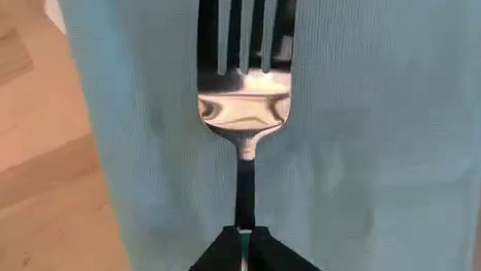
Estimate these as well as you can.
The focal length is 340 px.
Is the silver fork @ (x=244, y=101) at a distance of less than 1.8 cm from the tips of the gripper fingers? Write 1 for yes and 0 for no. 0
